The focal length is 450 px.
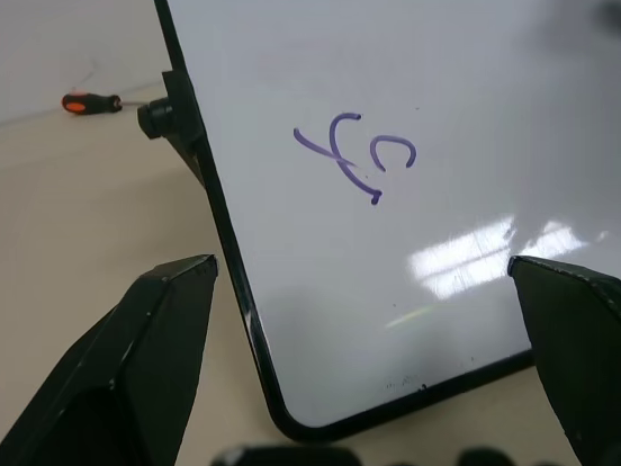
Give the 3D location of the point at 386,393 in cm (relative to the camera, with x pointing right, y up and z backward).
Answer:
(2.3, -4.8, -13.1)

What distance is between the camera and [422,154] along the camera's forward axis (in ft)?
0.516

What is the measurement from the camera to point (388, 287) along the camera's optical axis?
0.142 meters

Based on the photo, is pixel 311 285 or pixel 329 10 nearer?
pixel 311 285

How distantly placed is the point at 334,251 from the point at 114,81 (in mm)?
326

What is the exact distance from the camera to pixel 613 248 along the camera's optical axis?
0.457ft

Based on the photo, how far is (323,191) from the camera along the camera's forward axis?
0.506ft

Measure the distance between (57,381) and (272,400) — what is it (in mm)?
80

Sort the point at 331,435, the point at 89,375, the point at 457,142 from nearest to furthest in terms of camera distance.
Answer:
the point at 89,375 < the point at 331,435 < the point at 457,142

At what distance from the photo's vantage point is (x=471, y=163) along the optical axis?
0.508ft

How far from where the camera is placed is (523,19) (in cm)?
17.2

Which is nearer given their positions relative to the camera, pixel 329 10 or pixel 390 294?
pixel 390 294

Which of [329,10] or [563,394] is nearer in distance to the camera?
[563,394]

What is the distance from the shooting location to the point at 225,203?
6.05 inches

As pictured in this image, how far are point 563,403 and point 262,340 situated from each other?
0.085 metres

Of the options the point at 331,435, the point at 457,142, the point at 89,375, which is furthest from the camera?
the point at 457,142

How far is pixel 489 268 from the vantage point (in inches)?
5.58

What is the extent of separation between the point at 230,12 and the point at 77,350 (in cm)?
15.4

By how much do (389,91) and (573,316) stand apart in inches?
4.43

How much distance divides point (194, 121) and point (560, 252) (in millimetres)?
134

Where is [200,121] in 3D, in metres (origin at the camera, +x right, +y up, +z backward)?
(-0.040, 0.041, -0.163)

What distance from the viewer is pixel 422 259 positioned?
5.69 inches

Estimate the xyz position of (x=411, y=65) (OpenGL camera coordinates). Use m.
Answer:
(0.039, 0.065, -0.169)
